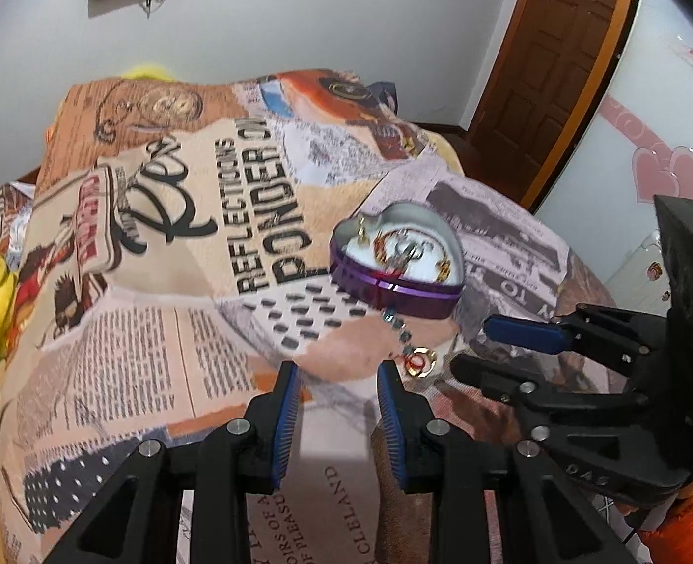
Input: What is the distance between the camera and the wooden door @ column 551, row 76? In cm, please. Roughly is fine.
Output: approximately 118 cm
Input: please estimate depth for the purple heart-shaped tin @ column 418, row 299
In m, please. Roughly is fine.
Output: approximately 0.20 m
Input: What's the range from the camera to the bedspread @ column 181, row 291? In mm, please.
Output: approximately 187 mm
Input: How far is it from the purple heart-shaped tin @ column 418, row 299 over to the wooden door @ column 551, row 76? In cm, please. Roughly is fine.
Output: approximately 199 cm
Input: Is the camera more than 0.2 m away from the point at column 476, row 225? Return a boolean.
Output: true
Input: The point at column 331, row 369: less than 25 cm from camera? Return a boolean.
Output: true
